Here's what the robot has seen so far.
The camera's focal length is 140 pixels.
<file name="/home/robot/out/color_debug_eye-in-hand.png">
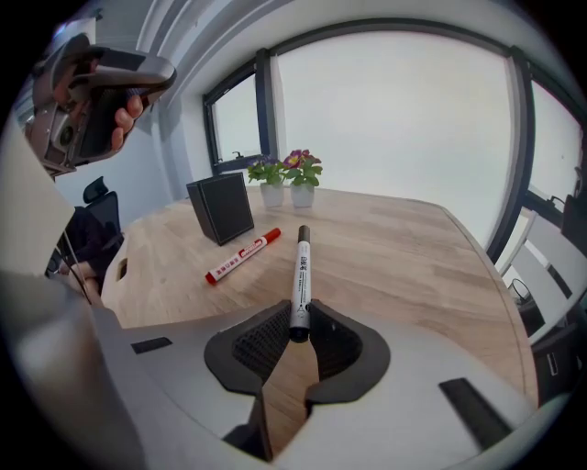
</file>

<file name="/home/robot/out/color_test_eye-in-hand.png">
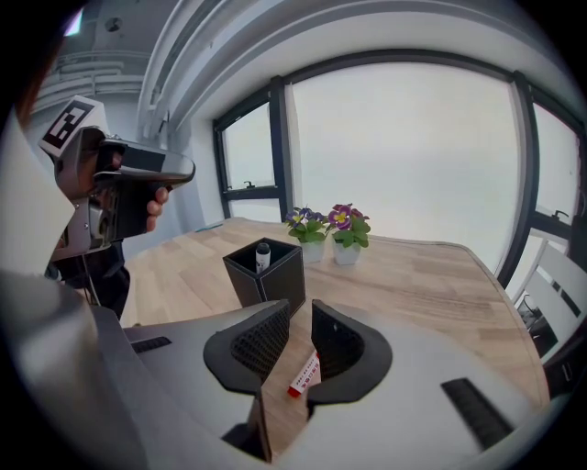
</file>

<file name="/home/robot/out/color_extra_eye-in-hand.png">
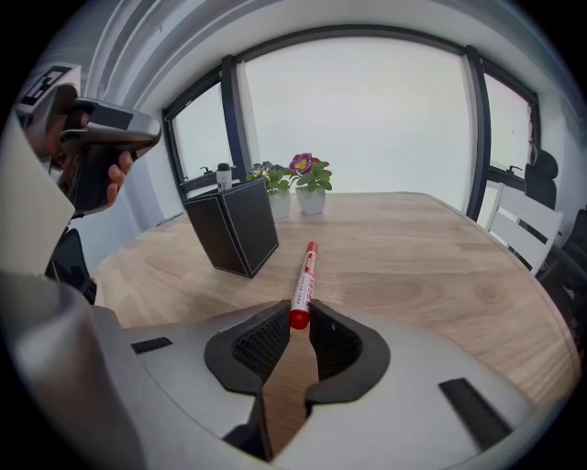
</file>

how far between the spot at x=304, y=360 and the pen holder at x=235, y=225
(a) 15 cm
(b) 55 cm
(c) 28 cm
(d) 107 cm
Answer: a
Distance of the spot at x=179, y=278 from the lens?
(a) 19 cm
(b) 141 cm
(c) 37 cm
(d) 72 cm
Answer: a
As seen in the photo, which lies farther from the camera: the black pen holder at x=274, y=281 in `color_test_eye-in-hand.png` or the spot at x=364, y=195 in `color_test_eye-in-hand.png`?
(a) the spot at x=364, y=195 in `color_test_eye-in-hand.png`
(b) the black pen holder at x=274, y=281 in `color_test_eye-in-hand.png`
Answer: a
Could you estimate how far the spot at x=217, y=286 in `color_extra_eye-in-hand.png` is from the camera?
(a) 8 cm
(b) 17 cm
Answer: b
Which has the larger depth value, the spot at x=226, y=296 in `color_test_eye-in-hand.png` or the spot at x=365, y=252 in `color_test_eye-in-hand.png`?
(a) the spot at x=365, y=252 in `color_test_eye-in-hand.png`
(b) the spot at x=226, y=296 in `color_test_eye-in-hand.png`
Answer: a
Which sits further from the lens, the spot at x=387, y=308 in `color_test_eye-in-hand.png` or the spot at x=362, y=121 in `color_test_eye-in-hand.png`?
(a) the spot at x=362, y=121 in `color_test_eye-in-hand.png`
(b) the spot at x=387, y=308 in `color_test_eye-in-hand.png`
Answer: a
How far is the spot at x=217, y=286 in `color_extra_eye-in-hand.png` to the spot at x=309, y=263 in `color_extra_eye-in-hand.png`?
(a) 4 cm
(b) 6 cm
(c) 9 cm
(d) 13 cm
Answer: d
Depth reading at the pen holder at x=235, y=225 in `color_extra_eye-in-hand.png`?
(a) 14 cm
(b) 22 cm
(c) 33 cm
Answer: a
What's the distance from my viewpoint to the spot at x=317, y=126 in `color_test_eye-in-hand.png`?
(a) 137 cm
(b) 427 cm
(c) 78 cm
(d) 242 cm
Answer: c
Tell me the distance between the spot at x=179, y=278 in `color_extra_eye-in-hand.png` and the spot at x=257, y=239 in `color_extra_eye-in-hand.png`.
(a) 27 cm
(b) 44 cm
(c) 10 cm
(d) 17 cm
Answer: d
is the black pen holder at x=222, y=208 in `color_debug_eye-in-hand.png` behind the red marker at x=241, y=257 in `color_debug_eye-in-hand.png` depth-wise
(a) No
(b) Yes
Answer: b
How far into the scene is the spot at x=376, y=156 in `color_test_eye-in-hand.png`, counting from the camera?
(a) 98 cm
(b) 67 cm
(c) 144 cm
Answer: b
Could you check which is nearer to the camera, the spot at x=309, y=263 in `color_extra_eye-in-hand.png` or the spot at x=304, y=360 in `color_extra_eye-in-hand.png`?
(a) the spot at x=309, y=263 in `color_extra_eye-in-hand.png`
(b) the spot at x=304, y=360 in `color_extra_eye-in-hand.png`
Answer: b
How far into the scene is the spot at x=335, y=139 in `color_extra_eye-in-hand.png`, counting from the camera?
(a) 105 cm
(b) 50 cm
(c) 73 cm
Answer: c
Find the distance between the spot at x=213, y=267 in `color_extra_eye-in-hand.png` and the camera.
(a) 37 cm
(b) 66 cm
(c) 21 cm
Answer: c
